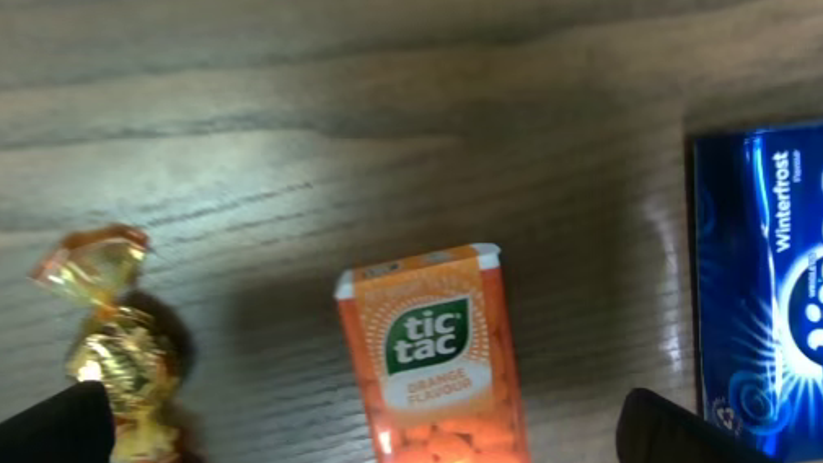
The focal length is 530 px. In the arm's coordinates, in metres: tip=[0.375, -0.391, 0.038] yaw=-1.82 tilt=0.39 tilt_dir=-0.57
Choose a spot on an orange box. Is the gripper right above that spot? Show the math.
Orange box: pixel (421, 302)
Going straight down, the gripper lands at: (348, 369)
Offset right in the image: about 0.017 m
Offset up in the image: about 0.016 m
Image right, in the arm's axes = (cos(yaw), sin(yaw)) = (cos(-1.82), sin(-1.82)) = (-0.247, -0.969)
Image up, in the arm's axes = (-sin(yaw), cos(yaw)) = (0.969, -0.247)
Move = offset right * image right + offset up * image up = 0.017 * (-0.247, -0.969) + 0.016 * (0.969, -0.247) = (0.011, -0.020) m
Goal = tip + move = (0.375, -0.391) + (0.011, -0.020) = (0.386, -0.411) m
Length of the move = sqrt(0.011^2 + (-0.020)^2) = 0.023 m
Lined up (within 0.02 m)? 0.023 >= 0.02, so no
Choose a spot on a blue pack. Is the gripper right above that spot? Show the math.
Blue pack: pixel (791, 183)
Going straight down, the gripper lands at: (348, 369)
Offset right in the image: about 0.093 m
Offset up in the image: about 0.043 m
Image right, in the arm's axes = (cos(yaw), sin(yaw)) = (cos(-1.82), sin(-1.82)) = (-0.247, -0.969)
Image up, in the arm's axes = (-sin(yaw), cos(yaw)) = (0.969, -0.247)
Move = offset right * image right + offset up * image up = 0.093 * (-0.247, -0.969) + 0.043 * (0.969, -0.247) = (0.019, -0.101) m
Goal = tip + move = (0.375, -0.391) + (0.019, -0.101) = (0.394, -0.492) m
Length of the move = sqrt(0.019^2 + (-0.101)^2) = 0.103 m
Lined up (within 0.02 m)? 0.103 >= 0.02, so no
